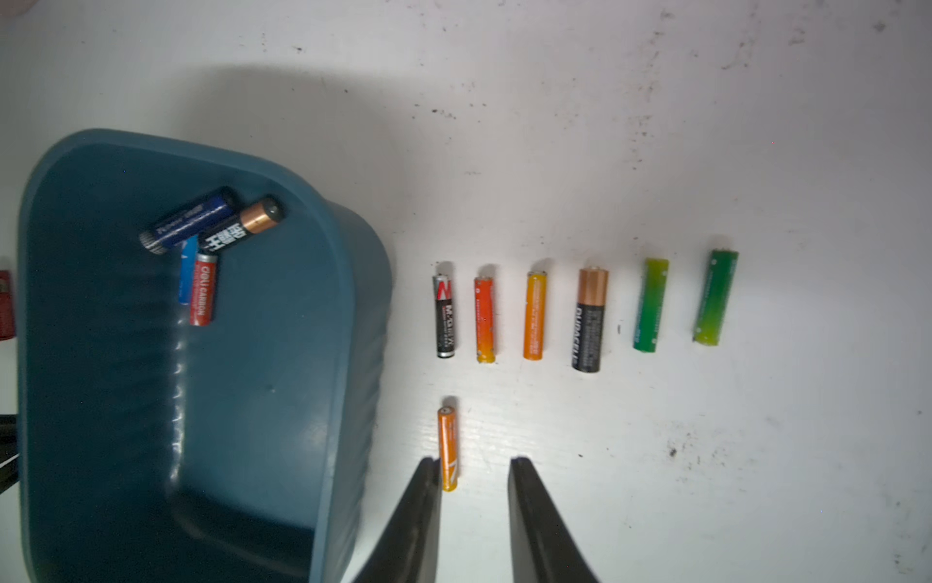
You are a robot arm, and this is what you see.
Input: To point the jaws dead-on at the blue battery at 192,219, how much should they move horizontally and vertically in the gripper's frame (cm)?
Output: The sideways and vertical offset from the gripper's axis to the blue battery at 192,219 is 15.4 cm to the left and 3.9 cm up.
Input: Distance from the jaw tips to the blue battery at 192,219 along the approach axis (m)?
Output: Still 0.116 m.
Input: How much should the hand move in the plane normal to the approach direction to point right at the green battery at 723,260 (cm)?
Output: To center the green battery at 723,260 on the tool axis, the gripper moves 11.8 cm to the right and 3.2 cm up.
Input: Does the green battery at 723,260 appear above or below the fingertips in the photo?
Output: In the photo, the green battery at 723,260 is above the fingertips.
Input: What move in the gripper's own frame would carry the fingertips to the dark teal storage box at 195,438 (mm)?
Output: Measured from the fingertips in the gripper's own frame, the dark teal storage box at 195,438 lies 181 mm to the left, 92 mm down and 90 mm forward.
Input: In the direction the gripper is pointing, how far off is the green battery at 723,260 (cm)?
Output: Around 8.0 cm to go.
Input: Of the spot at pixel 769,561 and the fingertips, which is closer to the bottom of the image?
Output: The spot at pixel 769,561 is nearer the bottom of the image than the fingertips.
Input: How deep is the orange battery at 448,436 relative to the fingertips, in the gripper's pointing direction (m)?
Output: Looks like 0.066 m.
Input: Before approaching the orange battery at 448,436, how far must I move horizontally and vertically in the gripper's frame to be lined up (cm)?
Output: In the gripper's frame, pointing the fingers straight at the orange battery at 448,436 calls for a shift of 1.0 cm to the left and 6.0 cm down.
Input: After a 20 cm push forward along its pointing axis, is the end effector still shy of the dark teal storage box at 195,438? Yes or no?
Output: No.
